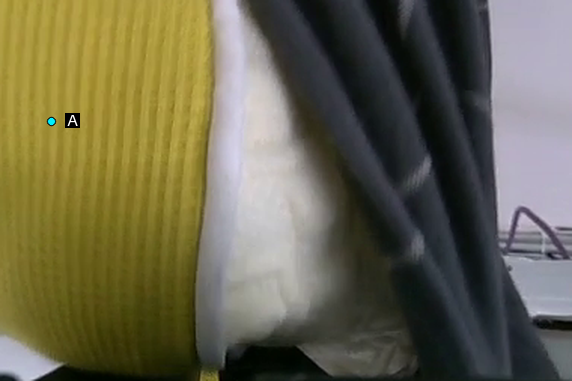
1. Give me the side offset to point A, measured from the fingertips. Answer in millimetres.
Left: 14 mm.
